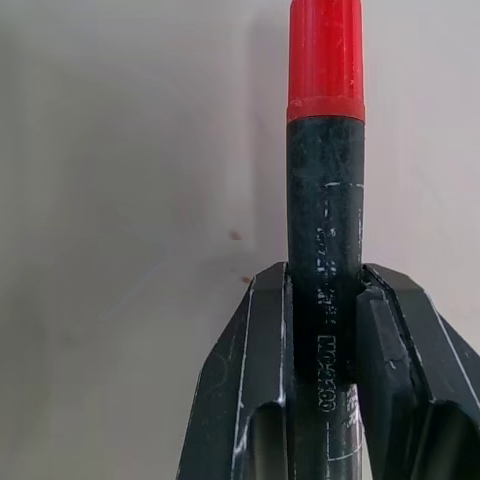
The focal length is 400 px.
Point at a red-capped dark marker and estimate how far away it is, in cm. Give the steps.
Pixel: (326, 110)
Endpoints: (288, 239), (361, 239)
Apparent span = 361 − 288 = 73 px
True span ≈ 1.6 cm
Distance = focal length × true span / apparent span = 400 × 1.6 / 73 = 8.8 cm
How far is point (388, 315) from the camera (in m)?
0.071
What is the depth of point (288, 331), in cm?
6.7
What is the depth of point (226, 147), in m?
0.111
